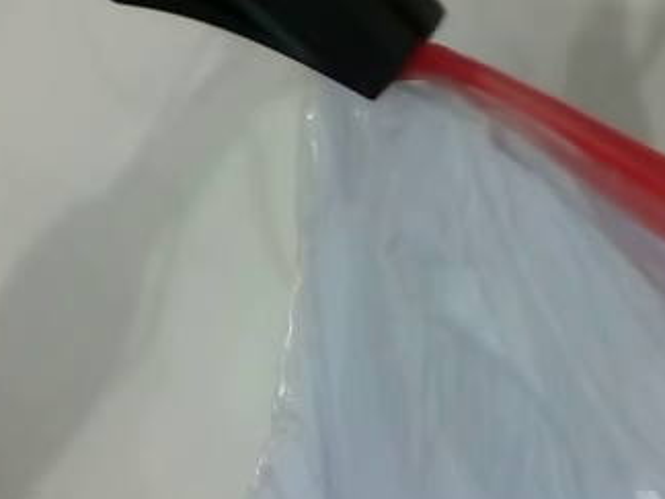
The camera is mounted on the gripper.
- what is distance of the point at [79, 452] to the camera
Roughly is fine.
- 0.49 metres.
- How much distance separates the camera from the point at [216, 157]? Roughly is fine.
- 0.49 metres.
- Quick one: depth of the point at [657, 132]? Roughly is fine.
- 0.34 metres.
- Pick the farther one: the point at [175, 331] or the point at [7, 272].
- The point at [7, 272].
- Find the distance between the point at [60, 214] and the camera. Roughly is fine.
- 0.56 metres.
